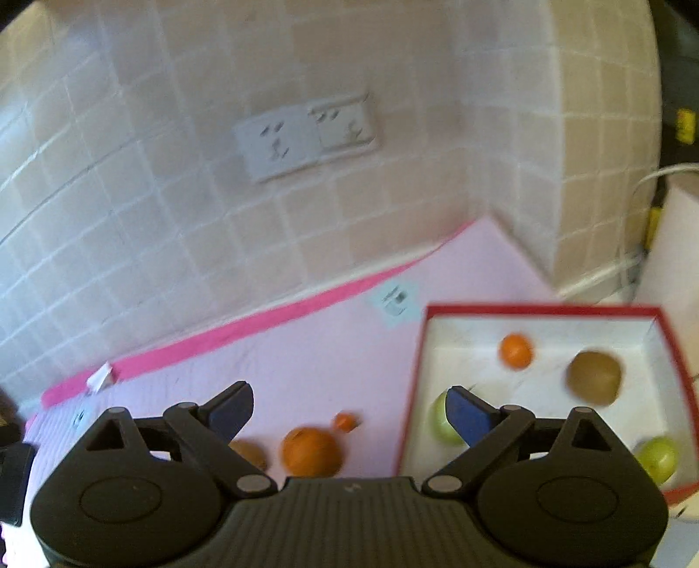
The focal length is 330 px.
The spot at pixel (213, 395) and the spot at pixel (530, 185) differ in depth, and the closer of them is the spot at pixel (530, 185).
The distance between the camera and the spot at pixel (585, 394) comes out to 265 millimeters.
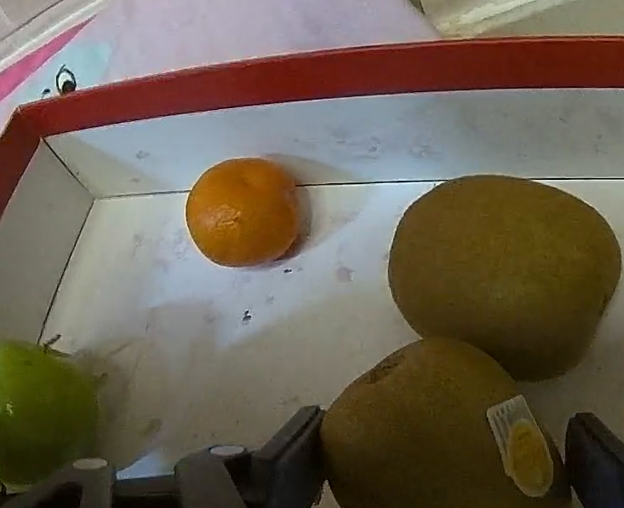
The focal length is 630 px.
The spot at pixel (500, 54) and the spot at pixel (117, 288) differ in depth, and the closer of them is the spot at pixel (500, 54).
The distance between the camera and the spot at pixel (174, 254) comes out to 267 millimeters.
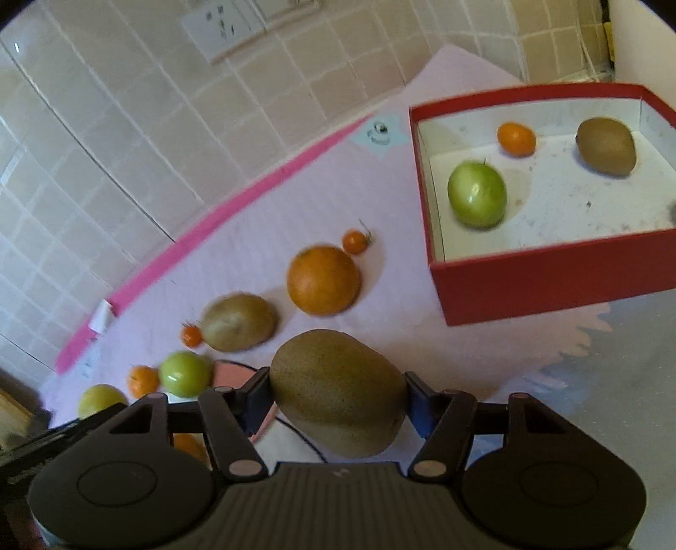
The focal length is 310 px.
The spot at pixel (375, 256) and the spot at pixel (221, 245) differ in depth, and the closer of them is the spot at pixel (375, 256).
The distance between the camera and the spot at pixel (347, 222) comes out to 322 millimeters.
